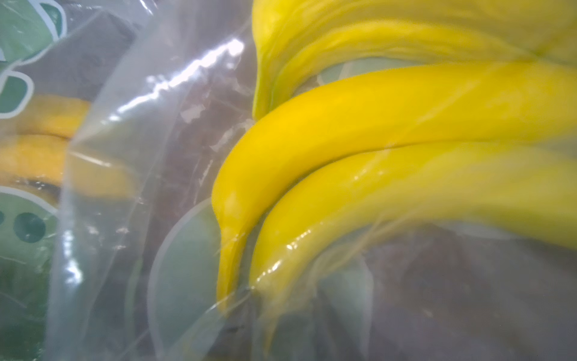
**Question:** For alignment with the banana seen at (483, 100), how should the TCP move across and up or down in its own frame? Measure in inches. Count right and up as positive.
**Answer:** [2.7, 3.2]

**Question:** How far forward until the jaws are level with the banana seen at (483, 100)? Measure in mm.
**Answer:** 11

